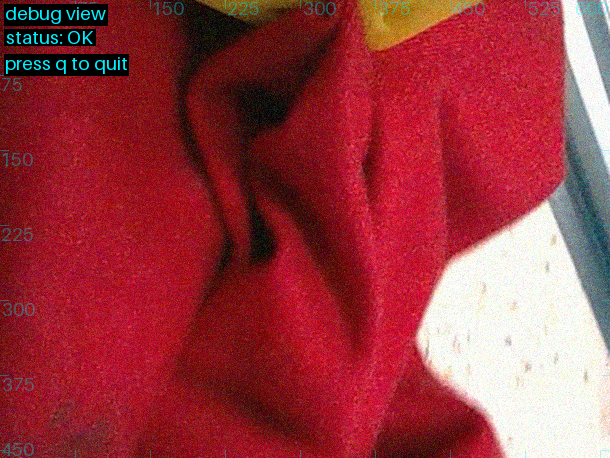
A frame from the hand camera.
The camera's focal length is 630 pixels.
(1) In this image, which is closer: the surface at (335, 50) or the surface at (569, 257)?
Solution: surface at (335, 50)
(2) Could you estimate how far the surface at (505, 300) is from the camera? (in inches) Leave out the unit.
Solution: 7.9
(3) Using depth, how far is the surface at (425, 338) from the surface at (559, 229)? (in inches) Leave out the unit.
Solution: 2.3
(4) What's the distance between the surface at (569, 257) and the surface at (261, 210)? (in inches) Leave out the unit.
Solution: 5.9
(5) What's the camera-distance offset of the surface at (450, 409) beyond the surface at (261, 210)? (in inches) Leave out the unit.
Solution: 1.9
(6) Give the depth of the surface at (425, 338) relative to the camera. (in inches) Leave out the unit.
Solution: 7.6
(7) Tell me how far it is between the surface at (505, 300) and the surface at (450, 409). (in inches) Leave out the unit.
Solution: 2.8
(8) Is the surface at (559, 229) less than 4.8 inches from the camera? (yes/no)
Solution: No.
